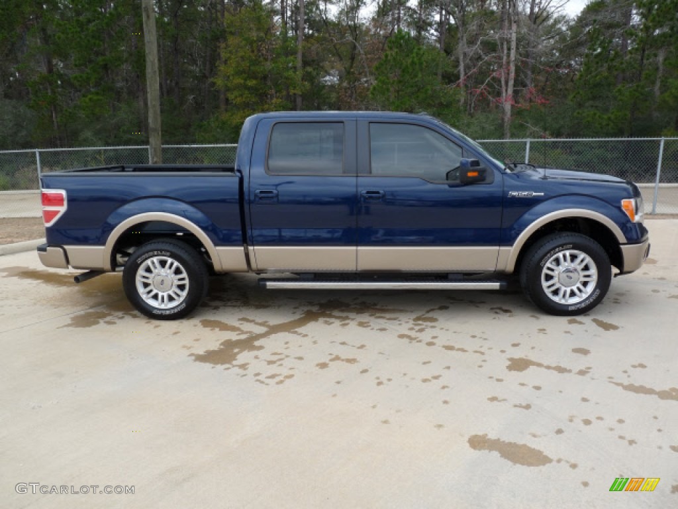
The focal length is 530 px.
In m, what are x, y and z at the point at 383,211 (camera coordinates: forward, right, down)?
(5.05, 0.43, -0.41)

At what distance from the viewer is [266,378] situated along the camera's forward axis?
4008mm

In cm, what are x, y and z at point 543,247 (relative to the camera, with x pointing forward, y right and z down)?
(514, 199, -7)

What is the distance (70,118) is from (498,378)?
28.6 meters

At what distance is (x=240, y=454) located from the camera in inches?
120

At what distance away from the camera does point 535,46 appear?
2695cm

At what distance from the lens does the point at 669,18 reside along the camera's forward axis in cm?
1823

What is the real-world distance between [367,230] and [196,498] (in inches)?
118

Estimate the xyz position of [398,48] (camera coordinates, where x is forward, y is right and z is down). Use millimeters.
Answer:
(16500, 1850, -6439)

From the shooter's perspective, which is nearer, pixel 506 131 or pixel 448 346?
pixel 448 346

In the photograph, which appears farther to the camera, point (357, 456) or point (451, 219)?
point (451, 219)

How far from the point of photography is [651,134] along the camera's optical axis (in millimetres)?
21375

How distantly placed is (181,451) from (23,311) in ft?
11.9

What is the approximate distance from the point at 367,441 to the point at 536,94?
85.4 feet

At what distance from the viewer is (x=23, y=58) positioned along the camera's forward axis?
29.1m

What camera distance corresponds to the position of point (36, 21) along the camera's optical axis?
28250 mm

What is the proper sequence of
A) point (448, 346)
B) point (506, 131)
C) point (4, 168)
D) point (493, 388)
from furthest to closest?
1. point (506, 131)
2. point (4, 168)
3. point (448, 346)
4. point (493, 388)

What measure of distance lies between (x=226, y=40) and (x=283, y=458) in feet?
113

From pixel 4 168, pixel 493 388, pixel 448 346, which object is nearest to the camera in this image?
pixel 493 388

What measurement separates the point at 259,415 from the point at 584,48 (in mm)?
31227

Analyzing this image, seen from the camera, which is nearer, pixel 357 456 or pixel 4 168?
pixel 357 456

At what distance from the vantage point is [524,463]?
9.60 feet

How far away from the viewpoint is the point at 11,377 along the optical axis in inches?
161
